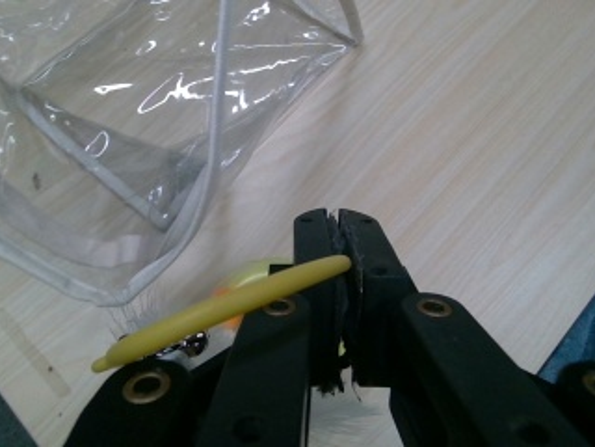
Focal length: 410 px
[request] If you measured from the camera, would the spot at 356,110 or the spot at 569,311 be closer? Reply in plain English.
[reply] The closer one is the spot at 569,311.
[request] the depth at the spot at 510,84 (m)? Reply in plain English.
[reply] It's 0.360 metres away.
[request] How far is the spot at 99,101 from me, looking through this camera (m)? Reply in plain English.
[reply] Close to 0.359 metres.
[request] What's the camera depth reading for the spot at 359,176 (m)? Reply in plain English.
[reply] Its depth is about 0.334 metres.
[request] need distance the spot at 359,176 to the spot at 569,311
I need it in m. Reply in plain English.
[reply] It comes to 0.188 metres.
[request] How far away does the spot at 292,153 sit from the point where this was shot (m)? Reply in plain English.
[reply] I'd estimate 0.341 metres.
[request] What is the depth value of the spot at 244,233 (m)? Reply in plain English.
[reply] Somewhere near 0.319 metres.
